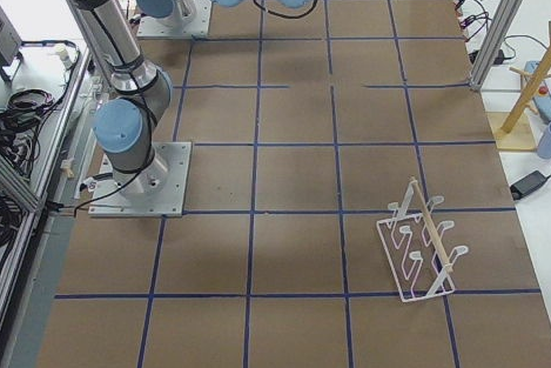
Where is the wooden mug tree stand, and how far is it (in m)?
(518, 129), 1.402 m
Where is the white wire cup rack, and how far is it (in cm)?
(421, 268), 108.7 cm
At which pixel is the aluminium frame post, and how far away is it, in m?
(492, 46), 1.268 m
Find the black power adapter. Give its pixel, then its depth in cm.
(519, 188), 128.0 cm
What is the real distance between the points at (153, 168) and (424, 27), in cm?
110.3
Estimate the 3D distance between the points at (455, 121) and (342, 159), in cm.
38.8
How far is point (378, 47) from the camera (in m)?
1.51
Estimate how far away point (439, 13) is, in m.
1.62
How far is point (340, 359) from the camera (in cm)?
98.4
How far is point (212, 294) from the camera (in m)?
1.06
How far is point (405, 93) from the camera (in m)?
1.40
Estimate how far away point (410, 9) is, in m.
1.62
